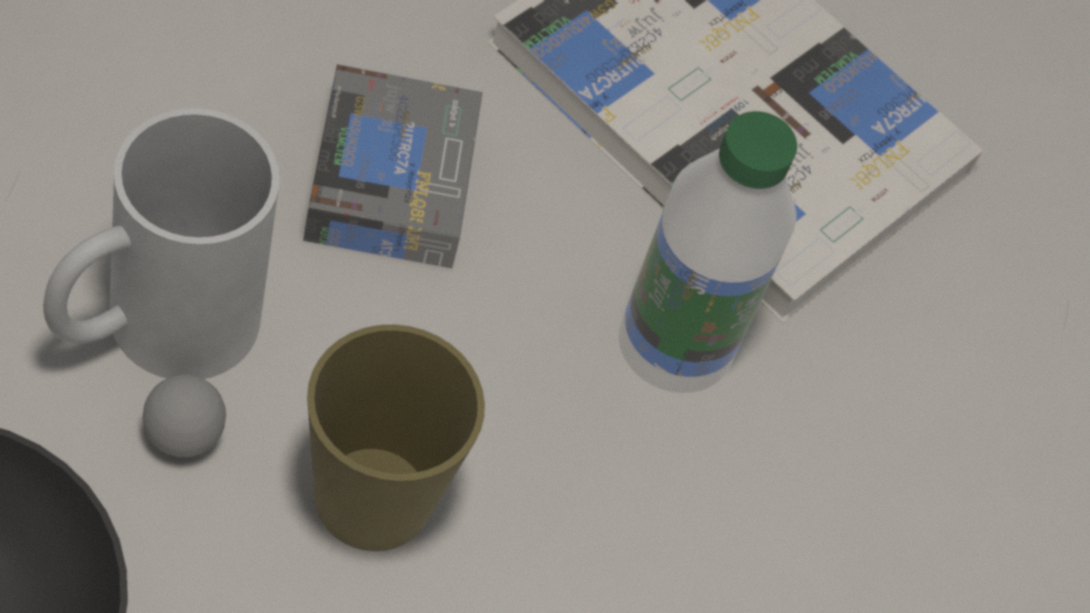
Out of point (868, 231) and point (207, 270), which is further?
point (868, 231)

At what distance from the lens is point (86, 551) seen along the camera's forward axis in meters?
0.971

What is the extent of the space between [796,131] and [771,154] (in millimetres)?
191

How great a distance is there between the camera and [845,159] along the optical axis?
1.147 metres

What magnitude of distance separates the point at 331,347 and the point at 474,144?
17.7 centimetres

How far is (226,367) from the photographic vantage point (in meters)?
1.049

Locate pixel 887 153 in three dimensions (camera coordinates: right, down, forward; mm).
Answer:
(166, -74, 1153)

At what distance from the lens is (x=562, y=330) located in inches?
43.06

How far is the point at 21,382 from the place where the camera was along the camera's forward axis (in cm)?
103.2

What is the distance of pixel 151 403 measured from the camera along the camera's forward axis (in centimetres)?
100.6

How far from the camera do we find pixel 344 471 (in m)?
0.947

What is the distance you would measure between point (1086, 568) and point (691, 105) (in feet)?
0.941

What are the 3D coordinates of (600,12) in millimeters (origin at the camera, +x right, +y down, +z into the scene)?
(27, -145, 1169)

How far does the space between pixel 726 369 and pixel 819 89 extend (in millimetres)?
164

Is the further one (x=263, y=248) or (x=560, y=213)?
(x=560, y=213)

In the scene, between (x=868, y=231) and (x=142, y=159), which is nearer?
(x=142, y=159)

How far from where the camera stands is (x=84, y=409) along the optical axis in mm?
1031
